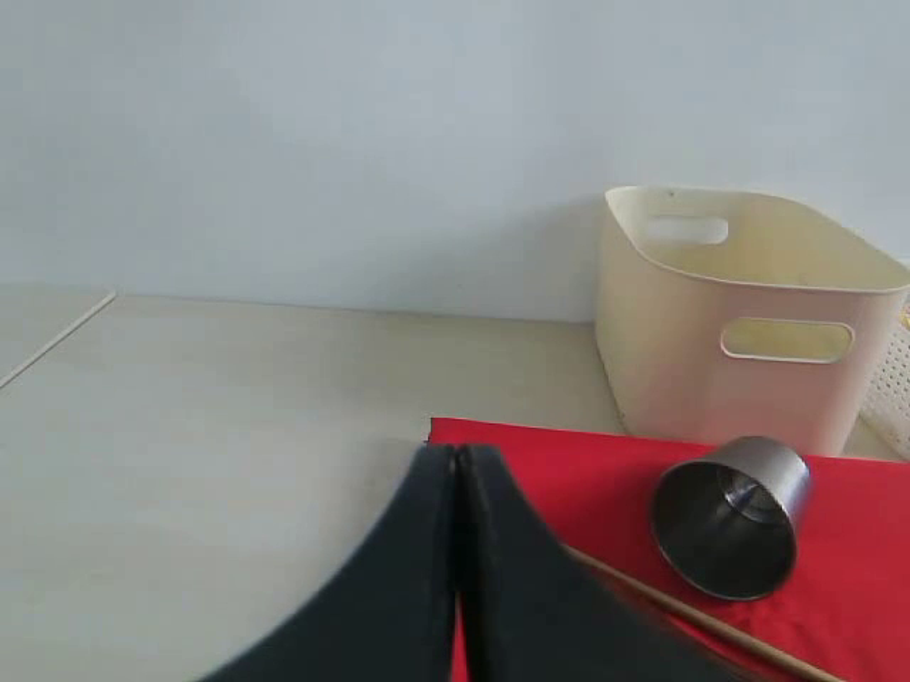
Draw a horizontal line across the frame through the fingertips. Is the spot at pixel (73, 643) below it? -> Yes
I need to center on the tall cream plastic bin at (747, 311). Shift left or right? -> Right
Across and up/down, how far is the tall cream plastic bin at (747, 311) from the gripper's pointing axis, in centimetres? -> Right 17.8 cm, down 8.0 cm
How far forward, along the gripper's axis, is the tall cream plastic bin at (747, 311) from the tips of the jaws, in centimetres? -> Approx. 30.0 cm
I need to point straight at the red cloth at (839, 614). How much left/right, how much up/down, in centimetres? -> Right 19.4 cm, down 19.8 cm
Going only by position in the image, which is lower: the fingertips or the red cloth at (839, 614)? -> The red cloth at (839, 614)
